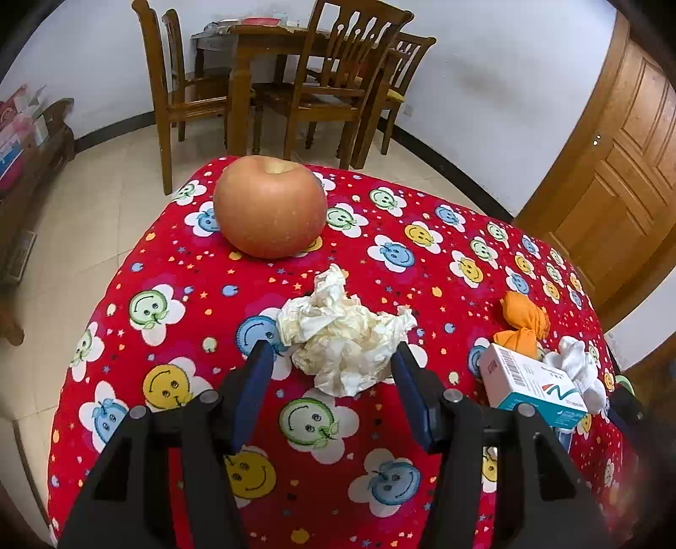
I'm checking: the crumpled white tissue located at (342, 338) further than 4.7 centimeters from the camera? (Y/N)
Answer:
Y
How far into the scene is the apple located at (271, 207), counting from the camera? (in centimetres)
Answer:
Approx. 14.0 centimeters
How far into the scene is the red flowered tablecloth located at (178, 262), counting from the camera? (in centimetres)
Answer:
Approx. 15.2 centimeters
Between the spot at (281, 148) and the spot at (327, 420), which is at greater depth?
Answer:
The spot at (281, 148)
